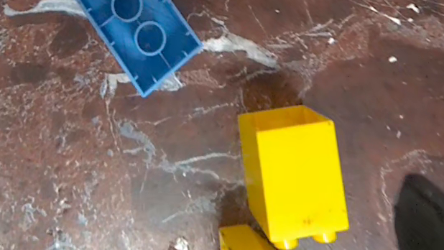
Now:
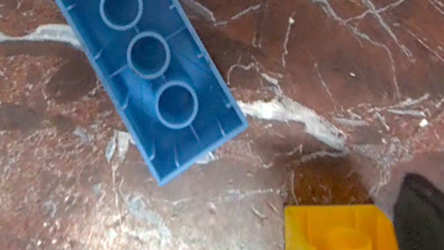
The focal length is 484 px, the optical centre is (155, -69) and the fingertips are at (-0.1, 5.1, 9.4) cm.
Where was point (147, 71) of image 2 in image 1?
[127, 16]
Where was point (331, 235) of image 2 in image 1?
[271, 121]
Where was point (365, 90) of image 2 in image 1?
[287, 22]
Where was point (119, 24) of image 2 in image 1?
out of view
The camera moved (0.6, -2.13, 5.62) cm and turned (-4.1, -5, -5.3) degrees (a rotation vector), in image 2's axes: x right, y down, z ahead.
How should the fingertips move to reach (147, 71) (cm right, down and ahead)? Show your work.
In image 1: (127, 16)
Lens distortion: small
Corrected for the turn = (127, 16) rotated by (4.1, 5, 5.3) degrees = (163, -20)
Shift in y = -20 - 71 = -91 px
Pixels from centre = -20 - (-69) = 49 px
Depth = (focal length * move down - pixels from centre * move ahead) / shift = (484 * (-2.13) - 49 * 5.62) / (-91) = (-1030.92 - 275.38) / (-91) = -1306.3 / (-91) = 14.4 cm
Right of the camera ~ -0.2 cm
Down from the camera ~ 3.9 cm
From the fingertips = (right, down, depth) - fingertips = (-0.2, 3.9, 14.4) - (-0.1, 5.1, 9.4) = (-0.1, -1.2, 5.0) cm
Between the fingers? no
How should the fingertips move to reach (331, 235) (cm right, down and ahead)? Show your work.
In image 1: (271, 121)
Lens distortion: small
Corrected for the turn = (271, 121) rotated by (4.1, 5, 5.3) degrees = (296, 98)
Shift in y = 98 - 235 = -137 px
Pixels from centre = 98 - (-69) = 167 px
Depth = (focal length * move down - pixels from centre * move ahead) / shift = (484 * (-2.13) - 167 * 5.62) / (-137) = (-1030.92 - 938.54) / (-137) = -1969.46 / (-137) = 14.4 cm
Right of the camera ~ 5.3 cm
Down from the camera ~ 8.5 cm
From the fingertips = (right, down, depth) - fingertips = (5.3, 8.5, 14.4) - (-0.1, 5.1, 9.4) = (5.4, 3.4, 5.0) cm
Between the fingers? no
